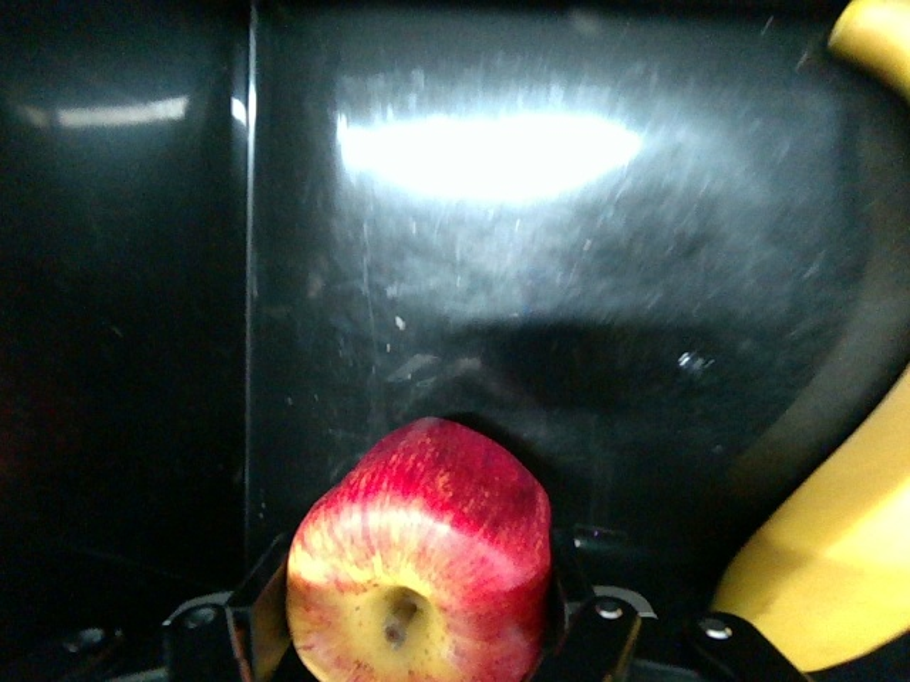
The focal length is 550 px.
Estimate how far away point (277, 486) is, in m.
0.20
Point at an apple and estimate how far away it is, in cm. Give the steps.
Pixel: (418, 561)
Endpoints: (290, 549), (549, 549)
Size in pixels = 549 - 290 = 259 px
Real size ≈ 6.3 cm
Depth = focal length * real size / size in pixels = 550 * 6.3 / 259 = 13.4 cm
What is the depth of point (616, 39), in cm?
15.9
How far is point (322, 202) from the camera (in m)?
0.18
